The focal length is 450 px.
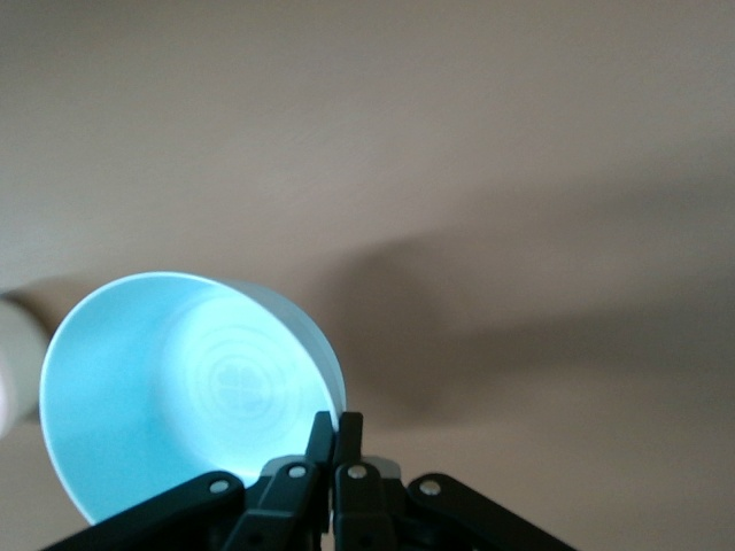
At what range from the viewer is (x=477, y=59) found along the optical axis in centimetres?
23.0

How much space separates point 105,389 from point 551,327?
224 mm

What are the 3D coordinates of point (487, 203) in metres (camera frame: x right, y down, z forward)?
(0.065, -0.041, 0.245)

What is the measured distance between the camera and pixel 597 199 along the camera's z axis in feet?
0.748

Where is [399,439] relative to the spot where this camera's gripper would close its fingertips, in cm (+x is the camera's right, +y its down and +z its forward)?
(3.0, 4.8, 13.0)

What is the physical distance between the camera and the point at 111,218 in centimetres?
31.2

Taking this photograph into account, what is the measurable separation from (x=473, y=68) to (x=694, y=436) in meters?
0.236

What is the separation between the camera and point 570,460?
0.268 meters

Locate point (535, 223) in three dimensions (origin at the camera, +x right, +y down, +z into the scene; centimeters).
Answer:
(8.9, -2.9, 24.0)

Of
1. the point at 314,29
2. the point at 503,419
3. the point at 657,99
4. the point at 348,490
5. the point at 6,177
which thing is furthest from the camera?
the point at 6,177

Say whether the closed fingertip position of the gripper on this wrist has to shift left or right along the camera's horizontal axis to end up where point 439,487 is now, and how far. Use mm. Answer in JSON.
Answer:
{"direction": "right", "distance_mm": 28}

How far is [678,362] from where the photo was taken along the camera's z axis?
237mm

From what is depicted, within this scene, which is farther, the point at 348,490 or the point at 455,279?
the point at 455,279

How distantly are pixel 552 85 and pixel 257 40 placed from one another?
16.7 centimetres

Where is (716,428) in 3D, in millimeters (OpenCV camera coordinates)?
(189, 83, 241)

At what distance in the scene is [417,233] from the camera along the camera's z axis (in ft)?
0.851

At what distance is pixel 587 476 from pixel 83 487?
26.4 cm

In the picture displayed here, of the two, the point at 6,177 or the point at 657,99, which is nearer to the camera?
the point at 657,99

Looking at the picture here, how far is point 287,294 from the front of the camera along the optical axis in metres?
0.291

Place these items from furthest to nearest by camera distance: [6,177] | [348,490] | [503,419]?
1. [6,177]
2. [503,419]
3. [348,490]

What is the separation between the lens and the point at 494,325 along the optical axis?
0.260 metres

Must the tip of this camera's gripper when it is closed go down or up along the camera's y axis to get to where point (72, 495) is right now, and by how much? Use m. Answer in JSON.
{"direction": "down", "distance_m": 0.021}

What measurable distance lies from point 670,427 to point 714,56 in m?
0.192

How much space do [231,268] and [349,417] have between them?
17.7cm

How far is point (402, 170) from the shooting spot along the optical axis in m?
0.253

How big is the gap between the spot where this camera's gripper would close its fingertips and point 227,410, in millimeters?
65

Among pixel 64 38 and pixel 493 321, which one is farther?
pixel 64 38
